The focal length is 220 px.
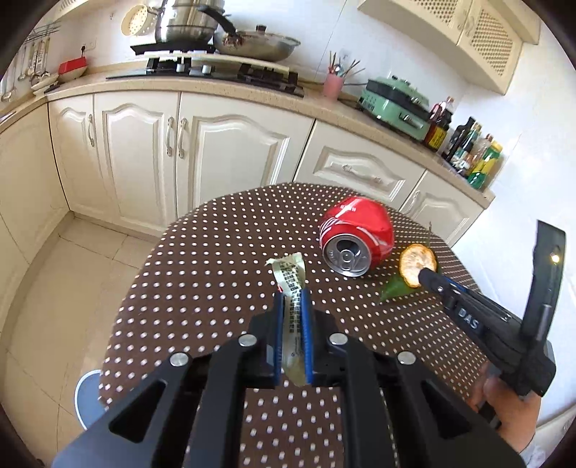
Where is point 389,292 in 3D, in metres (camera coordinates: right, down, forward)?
(0.108, 0.058, 0.222)

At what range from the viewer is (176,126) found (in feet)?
1.791

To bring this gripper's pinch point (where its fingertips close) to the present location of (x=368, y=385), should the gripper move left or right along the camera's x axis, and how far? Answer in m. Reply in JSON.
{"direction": "right", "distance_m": 0.024}

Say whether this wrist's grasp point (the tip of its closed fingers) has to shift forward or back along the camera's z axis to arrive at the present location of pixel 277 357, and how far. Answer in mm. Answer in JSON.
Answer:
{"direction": "back", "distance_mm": 56}

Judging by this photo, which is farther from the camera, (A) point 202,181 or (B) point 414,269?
(A) point 202,181

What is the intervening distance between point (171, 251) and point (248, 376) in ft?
0.556

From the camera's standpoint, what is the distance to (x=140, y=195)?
736 millimetres

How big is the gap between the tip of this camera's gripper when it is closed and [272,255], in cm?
10.2

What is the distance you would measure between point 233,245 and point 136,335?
13.1 cm

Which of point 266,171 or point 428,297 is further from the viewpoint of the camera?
point 266,171

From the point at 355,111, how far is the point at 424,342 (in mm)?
772

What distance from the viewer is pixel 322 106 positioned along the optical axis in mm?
533

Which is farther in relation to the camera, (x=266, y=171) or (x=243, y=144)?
(x=266, y=171)

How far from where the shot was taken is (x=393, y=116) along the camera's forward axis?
0.605 metres

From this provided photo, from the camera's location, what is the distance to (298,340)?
0.348 ft

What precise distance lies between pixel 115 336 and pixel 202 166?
24.81 inches

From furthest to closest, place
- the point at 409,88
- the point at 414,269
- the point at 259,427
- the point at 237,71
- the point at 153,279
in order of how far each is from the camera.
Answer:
the point at 237,71 → the point at 409,88 → the point at 414,269 → the point at 153,279 → the point at 259,427

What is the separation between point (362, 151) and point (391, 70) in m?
0.659

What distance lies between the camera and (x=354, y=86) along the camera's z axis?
0.836 metres

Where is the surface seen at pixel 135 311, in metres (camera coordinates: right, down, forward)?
(-0.129, 0.059, 0.144)

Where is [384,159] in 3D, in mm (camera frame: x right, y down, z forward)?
(283, -242, 599)

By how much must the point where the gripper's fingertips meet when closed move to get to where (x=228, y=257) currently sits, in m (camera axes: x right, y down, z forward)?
(-0.061, -0.017, 0.080)

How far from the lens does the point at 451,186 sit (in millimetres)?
625

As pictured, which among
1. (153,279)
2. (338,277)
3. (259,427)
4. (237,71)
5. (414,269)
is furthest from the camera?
(237,71)

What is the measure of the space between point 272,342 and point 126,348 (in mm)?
133

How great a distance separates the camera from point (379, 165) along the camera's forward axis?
2.018ft

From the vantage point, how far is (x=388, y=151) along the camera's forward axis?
1.894ft
